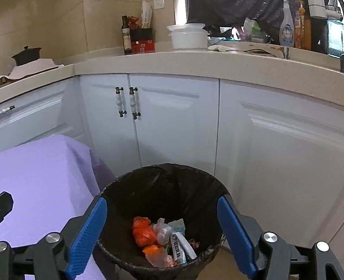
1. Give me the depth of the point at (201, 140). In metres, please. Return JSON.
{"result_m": 0.563}
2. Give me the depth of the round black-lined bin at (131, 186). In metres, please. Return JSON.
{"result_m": 0.440}
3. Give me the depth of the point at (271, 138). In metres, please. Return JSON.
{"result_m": 0.419}
